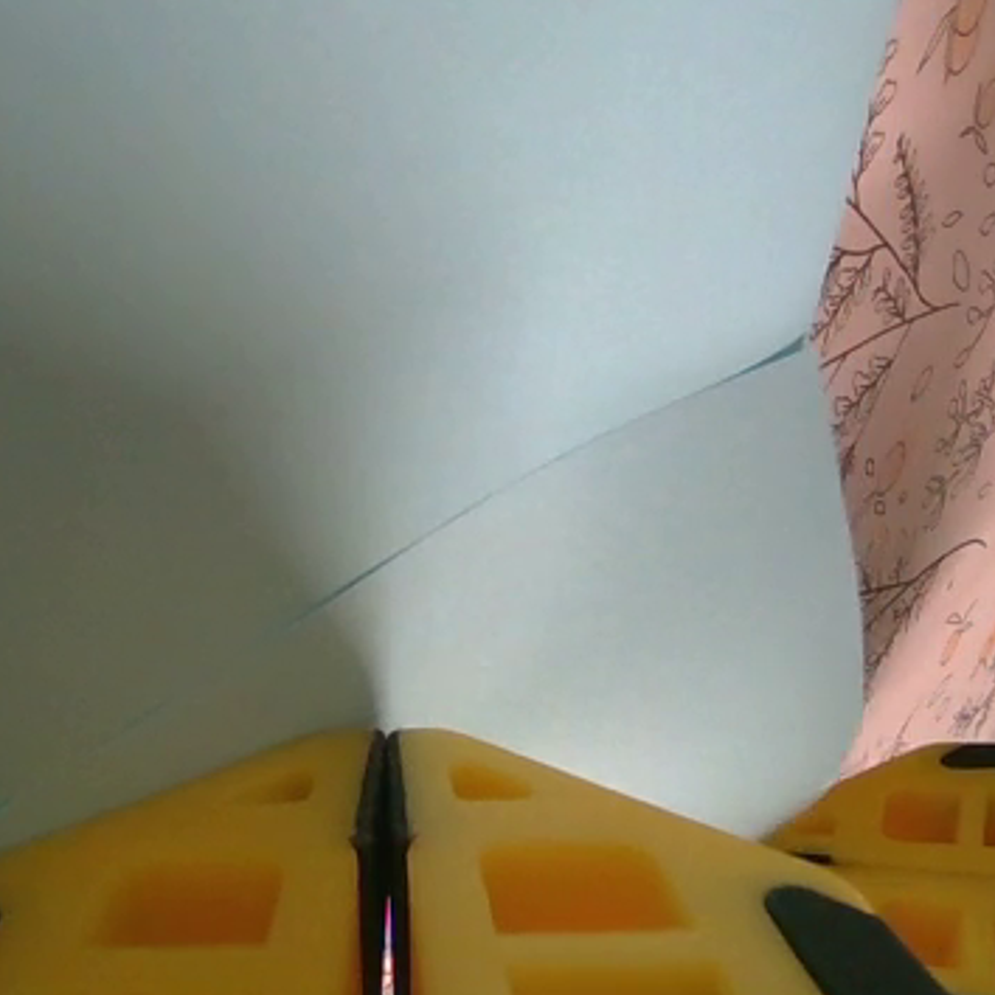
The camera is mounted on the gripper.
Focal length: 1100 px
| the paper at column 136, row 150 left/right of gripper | left |
